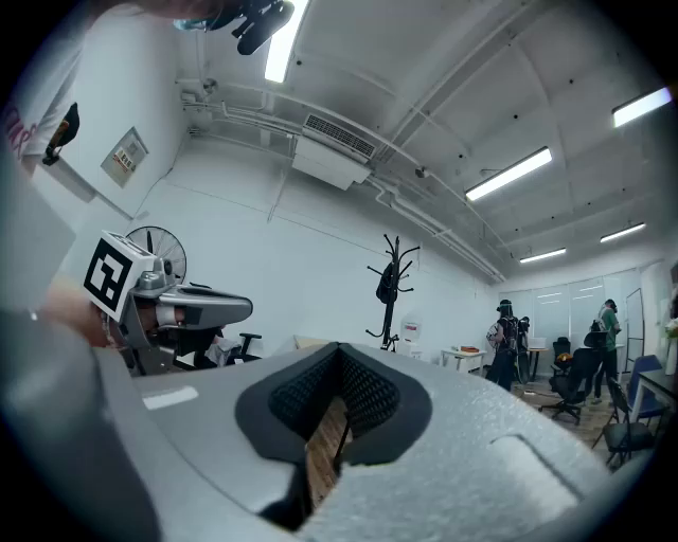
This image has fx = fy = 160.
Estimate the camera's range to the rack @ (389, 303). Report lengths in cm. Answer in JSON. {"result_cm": 98}
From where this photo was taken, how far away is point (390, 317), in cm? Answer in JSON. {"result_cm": 95}
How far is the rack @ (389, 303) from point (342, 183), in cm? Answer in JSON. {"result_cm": 176}
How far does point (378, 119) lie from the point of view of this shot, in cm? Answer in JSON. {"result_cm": 152}
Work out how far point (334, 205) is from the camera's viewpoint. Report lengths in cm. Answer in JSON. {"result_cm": 225}
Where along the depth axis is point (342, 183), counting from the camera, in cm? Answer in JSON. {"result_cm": 206}
